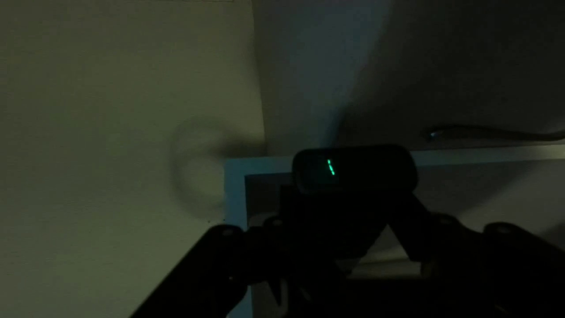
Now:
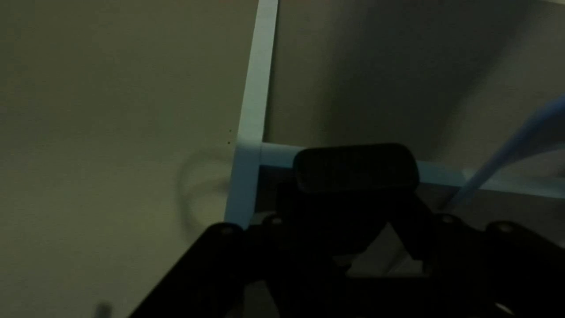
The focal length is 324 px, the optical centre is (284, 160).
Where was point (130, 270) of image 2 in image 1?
out of view
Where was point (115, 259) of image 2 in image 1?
out of view
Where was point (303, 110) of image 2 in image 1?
hidden
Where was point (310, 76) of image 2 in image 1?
hidden
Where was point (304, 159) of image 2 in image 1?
moved
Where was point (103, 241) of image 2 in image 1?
out of view
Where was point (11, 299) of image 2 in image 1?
out of view
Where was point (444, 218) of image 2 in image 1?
on the gripper
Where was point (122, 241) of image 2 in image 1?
out of view
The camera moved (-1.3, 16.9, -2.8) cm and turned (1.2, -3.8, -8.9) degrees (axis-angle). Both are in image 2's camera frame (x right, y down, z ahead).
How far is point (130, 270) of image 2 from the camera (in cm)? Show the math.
Match in image 1: out of view, so can't triangulate
Depth: about 44.8 cm
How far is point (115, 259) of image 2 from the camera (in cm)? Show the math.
Match in image 1: out of view, so can't triangulate
Depth: about 44.6 cm
